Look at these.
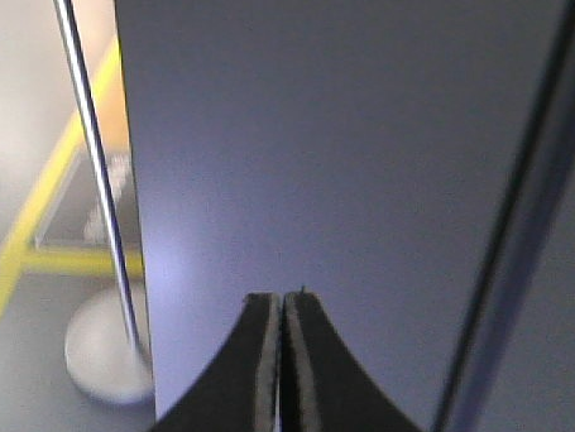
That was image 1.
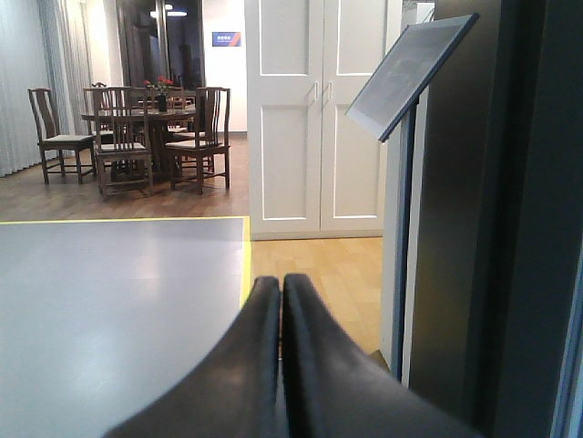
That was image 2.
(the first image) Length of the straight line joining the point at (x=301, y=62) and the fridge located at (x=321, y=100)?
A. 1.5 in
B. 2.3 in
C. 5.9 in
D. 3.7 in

A

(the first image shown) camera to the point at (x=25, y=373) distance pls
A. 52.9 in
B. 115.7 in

A

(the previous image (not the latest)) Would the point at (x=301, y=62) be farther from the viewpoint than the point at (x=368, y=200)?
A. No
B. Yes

A

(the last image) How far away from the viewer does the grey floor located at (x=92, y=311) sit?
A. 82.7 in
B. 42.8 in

A

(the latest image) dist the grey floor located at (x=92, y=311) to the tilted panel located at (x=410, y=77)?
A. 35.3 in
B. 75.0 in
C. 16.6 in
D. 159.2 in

B

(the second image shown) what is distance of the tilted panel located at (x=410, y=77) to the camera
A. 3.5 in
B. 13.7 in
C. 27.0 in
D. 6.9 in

C

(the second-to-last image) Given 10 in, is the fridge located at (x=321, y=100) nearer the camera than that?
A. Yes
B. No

B

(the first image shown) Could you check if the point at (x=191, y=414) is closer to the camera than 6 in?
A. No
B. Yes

B

